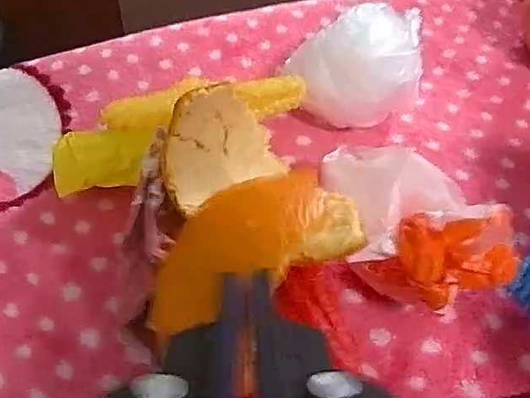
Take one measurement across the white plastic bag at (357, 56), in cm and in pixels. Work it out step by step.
True size ≈ 5.2 cm
Edges: (338, 15), (387, 117)
Apparent size = √((387 - 338)² + (117 - 15)²) = 113 px
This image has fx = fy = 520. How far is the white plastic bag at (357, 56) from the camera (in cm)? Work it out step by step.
Distance from the camera = focal length · true size / apparent size = 520 · 5.2 / 113 = 23.9 cm
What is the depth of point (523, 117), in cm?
25.2
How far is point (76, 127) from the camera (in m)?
0.26
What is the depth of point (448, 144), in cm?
24.2
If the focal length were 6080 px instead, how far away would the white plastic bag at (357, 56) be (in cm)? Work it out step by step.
Distance from the camera = focal length · true size / apparent size = 6080 · 5.2 / 113 = 279.8 cm
